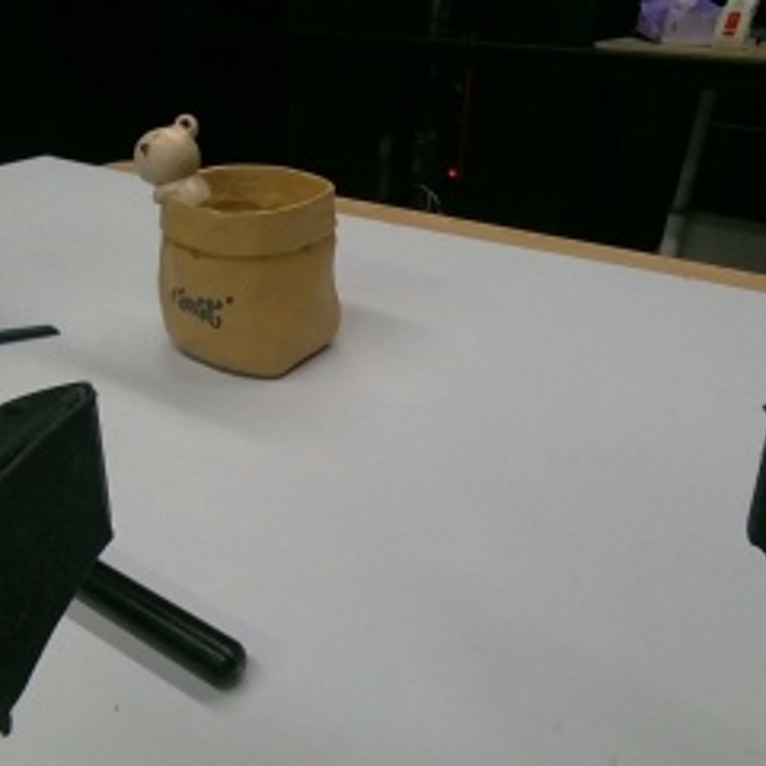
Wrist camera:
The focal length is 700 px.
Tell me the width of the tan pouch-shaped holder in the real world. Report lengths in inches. 3.0
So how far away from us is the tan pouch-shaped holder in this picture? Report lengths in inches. 11.0
